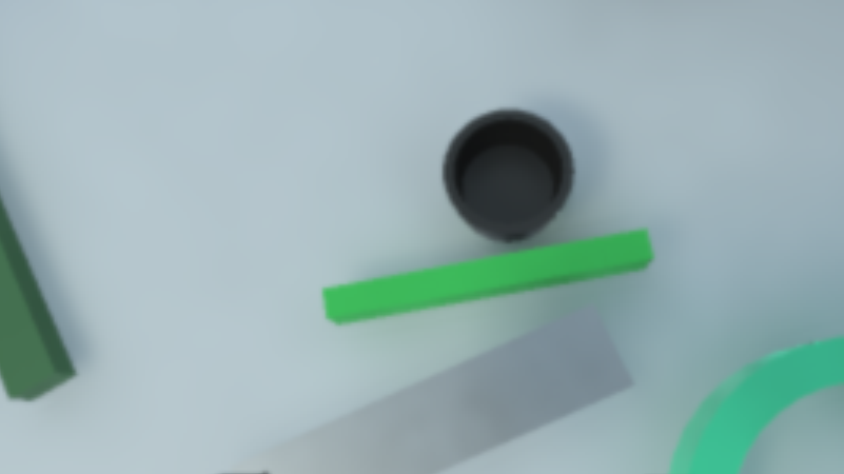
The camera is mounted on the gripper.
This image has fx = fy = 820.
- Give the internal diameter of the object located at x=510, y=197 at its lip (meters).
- approx. 0.031 m
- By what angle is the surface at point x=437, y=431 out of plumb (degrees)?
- approx. 90 degrees
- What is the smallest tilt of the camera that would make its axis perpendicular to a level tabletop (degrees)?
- approx. 13 degrees
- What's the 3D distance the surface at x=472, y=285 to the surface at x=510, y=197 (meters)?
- approx. 0.035 m
